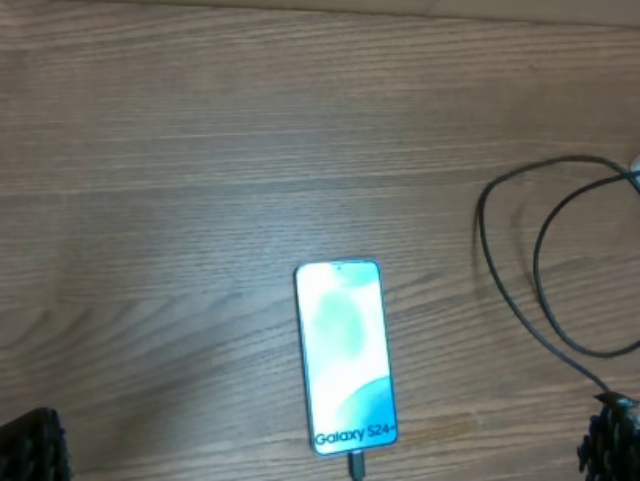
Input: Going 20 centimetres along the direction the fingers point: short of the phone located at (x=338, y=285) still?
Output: yes
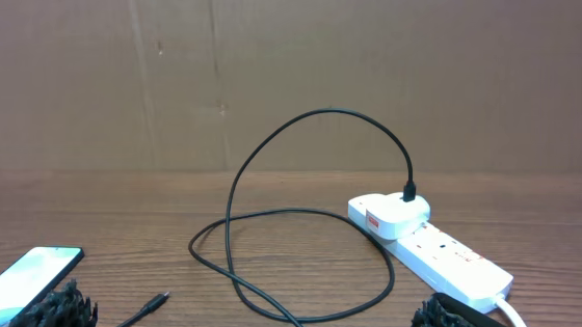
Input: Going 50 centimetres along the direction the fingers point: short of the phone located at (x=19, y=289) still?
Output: no
